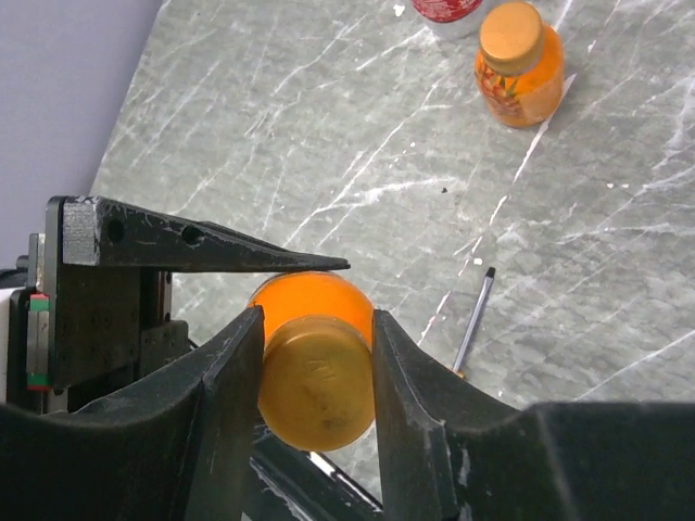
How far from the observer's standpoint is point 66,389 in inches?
6.10

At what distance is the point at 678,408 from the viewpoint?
0.114 feet

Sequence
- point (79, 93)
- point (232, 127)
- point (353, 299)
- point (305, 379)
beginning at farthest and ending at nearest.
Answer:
point (79, 93) → point (232, 127) → point (353, 299) → point (305, 379)

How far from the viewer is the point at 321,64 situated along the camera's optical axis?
499mm

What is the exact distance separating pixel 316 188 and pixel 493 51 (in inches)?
9.38

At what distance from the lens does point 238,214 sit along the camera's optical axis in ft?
1.785

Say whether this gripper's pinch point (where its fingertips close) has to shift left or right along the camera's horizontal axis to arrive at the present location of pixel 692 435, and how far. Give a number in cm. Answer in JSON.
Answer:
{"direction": "right", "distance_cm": 3.4}

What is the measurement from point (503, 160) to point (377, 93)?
0.470 ft

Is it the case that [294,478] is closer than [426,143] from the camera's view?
No

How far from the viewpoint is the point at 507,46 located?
0.307 meters

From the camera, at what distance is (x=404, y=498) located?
7.5 centimetres

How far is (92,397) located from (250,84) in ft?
1.471

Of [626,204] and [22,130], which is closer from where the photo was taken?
[626,204]

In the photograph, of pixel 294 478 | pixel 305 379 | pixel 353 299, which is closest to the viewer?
pixel 305 379

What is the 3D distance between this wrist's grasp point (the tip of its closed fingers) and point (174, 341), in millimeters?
105

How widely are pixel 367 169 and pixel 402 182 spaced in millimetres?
40

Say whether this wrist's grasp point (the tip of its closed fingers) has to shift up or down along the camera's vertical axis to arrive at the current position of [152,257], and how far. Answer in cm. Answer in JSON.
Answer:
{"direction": "up", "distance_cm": 1.9}

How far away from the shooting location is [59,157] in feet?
2.032

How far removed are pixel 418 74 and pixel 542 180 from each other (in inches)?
6.14

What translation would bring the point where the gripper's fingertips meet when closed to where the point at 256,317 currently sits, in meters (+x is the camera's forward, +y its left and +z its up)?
(-0.018, 0.016, 0.002)

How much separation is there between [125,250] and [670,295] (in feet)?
1.278

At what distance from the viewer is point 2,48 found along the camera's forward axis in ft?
1.656

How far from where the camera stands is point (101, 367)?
0.164 m

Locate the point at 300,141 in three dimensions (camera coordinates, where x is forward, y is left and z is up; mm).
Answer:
(510, 52, 129)

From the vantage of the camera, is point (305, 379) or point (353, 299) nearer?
point (305, 379)

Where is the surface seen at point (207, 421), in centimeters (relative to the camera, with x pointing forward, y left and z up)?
(8.0, 2.4, -2.8)

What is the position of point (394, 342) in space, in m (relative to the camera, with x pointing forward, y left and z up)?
(0.110, -0.011, -0.019)
